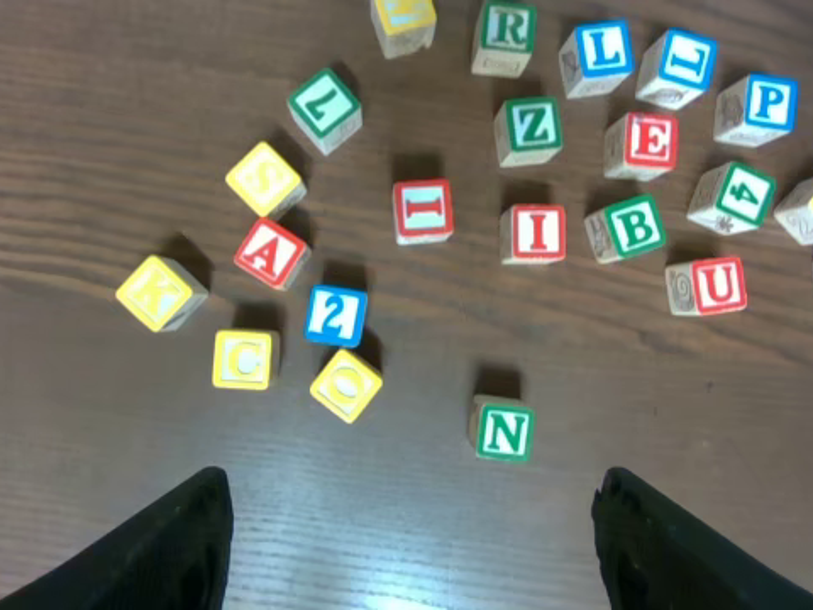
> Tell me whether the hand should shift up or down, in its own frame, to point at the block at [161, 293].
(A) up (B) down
(B)
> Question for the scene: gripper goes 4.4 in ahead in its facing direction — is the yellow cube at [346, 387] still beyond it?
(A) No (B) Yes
(B)
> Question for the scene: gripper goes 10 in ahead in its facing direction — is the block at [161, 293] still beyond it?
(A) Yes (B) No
(B)
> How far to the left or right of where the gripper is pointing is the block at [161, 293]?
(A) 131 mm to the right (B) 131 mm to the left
(B)
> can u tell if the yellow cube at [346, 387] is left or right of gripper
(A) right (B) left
(B)
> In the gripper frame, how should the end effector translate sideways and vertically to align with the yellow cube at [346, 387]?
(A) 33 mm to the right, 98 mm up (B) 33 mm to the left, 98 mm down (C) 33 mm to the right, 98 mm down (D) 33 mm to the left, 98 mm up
(B)
